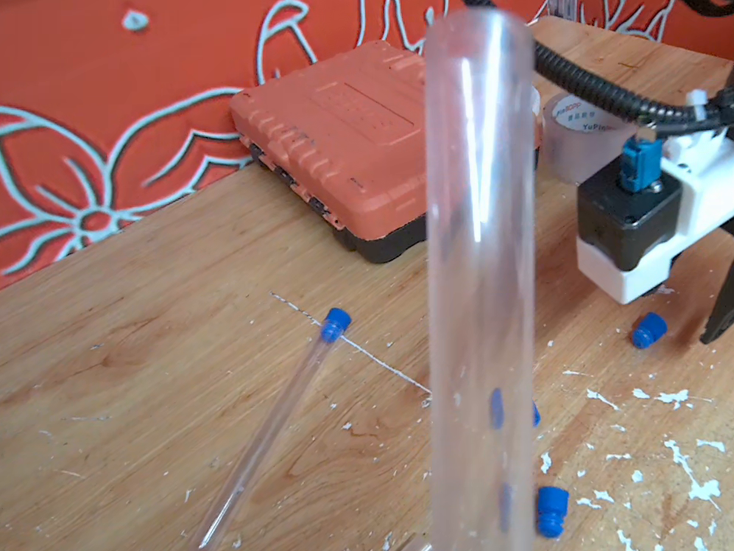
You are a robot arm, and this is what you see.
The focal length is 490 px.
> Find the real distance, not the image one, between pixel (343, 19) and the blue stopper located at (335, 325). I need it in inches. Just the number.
15.5
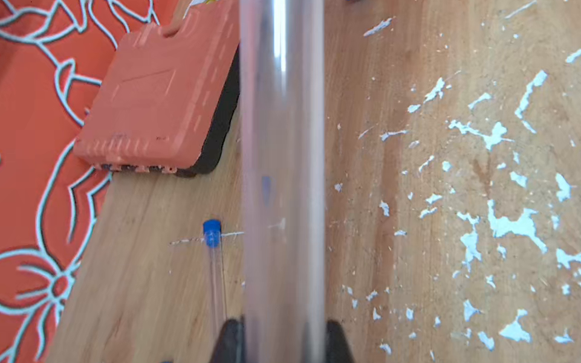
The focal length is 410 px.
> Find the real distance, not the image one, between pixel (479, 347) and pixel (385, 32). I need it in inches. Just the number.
9.1
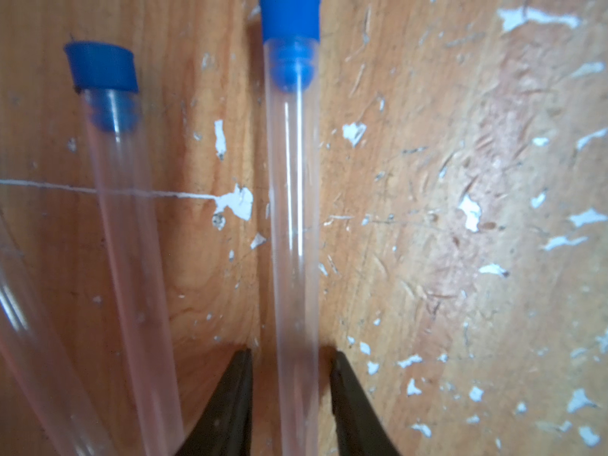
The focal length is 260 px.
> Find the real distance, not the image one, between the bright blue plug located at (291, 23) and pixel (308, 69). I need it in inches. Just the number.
0.4
